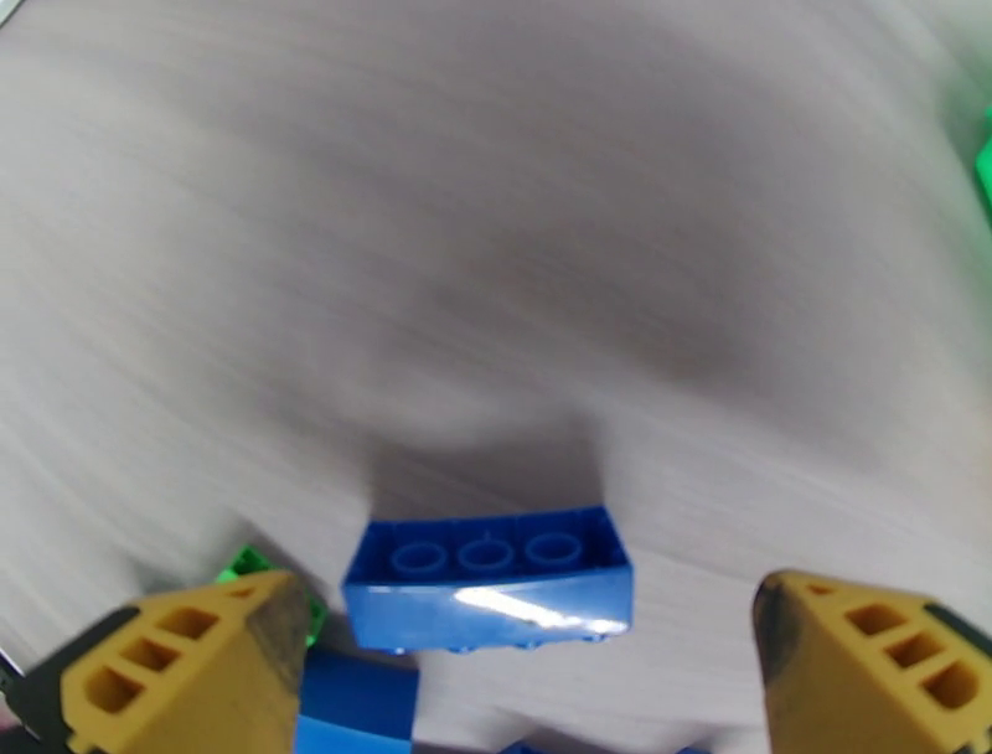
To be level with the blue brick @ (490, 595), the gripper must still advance 0.8 cm.
